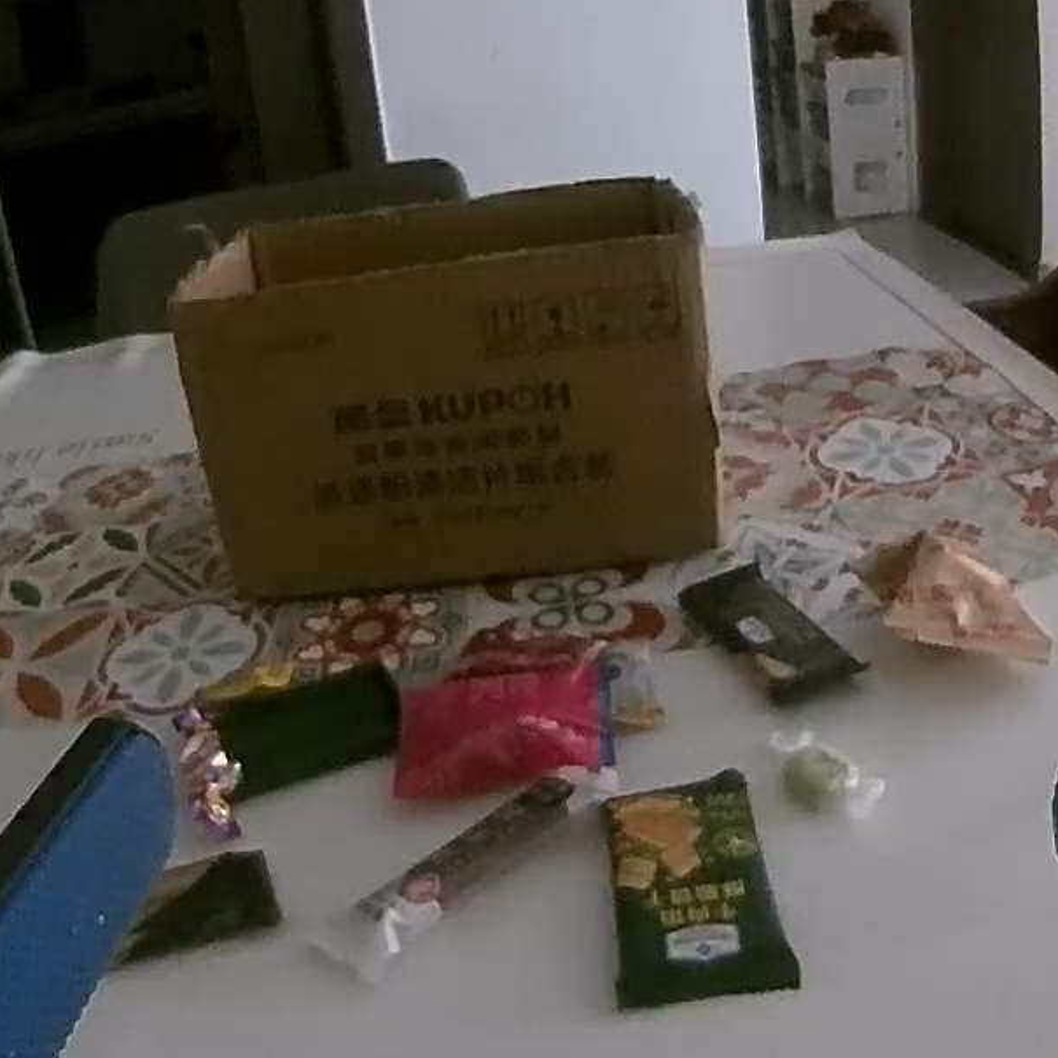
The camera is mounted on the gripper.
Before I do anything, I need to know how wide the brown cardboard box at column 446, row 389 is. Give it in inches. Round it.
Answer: 9
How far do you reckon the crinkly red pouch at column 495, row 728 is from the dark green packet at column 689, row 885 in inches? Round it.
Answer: 4
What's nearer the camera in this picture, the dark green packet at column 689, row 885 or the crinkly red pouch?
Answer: dark green packet
